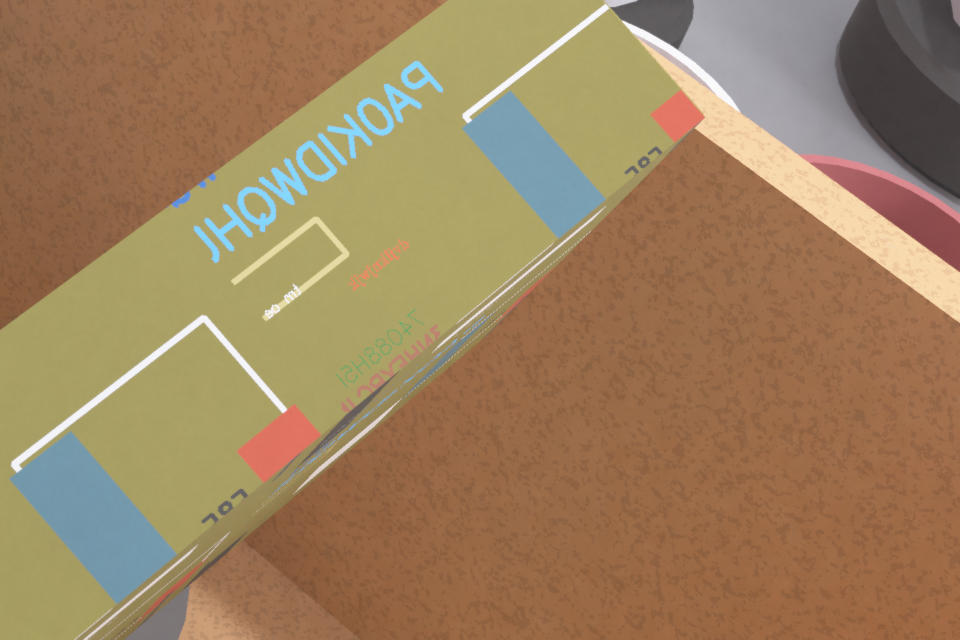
- measured depth of the spot at (570, 418) (cm): 50.6
- Euclidean the spot at (539, 264)–the spot at (940, 230) (cm): 26.3
- camera-to-spot at (161, 495) distance (cm): 31.7
- camera distance the spot at (940, 230) minus the spot at (718, 463) (cm): 12.5
- viewer distance to the spot at (539, 264) (cm): 37.1
- the spot at (637, 465) distance from viewpoint (cm): 50.0
